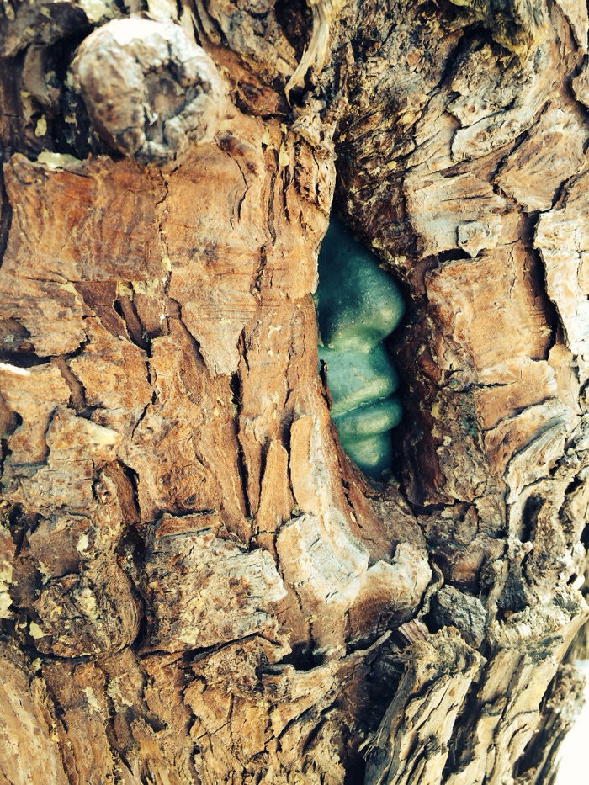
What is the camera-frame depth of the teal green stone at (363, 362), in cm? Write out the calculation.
Edges: (358, 242), (358, 468)
Actual span across the view ≈ 7.9 cm
Span in pixels = 468 - 242 = 226 px
Focal length ≈ 620 px
Distance from the camera = focal length * actual span / span in pixels = 620 * 7.9 / 226 = 21.7 cm
